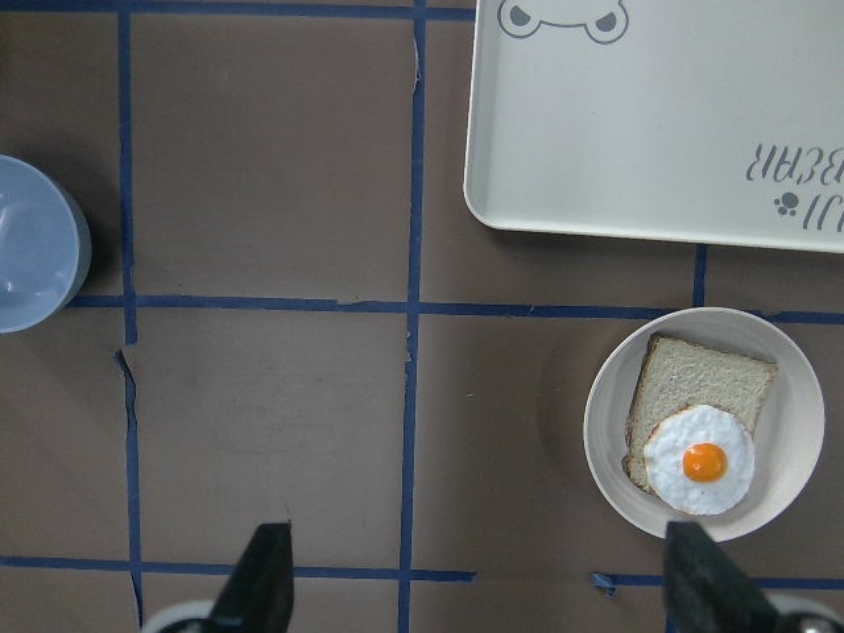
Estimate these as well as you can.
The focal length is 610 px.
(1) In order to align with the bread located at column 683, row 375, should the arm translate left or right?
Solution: right
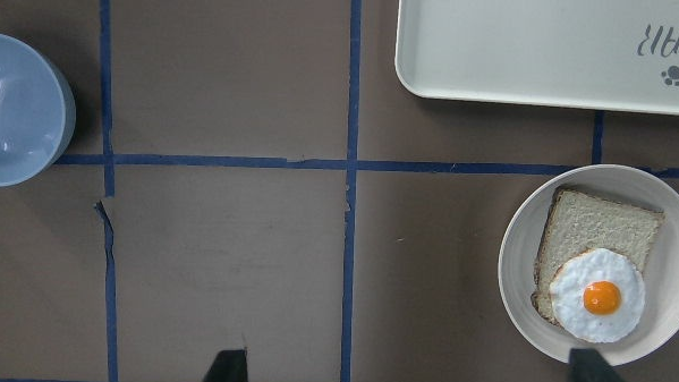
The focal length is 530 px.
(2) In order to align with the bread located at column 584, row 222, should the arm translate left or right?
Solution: right
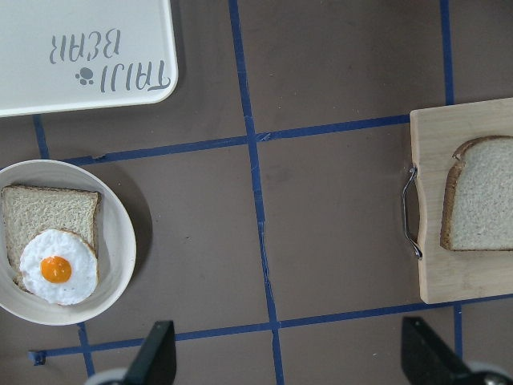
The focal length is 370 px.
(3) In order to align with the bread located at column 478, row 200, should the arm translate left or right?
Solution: right
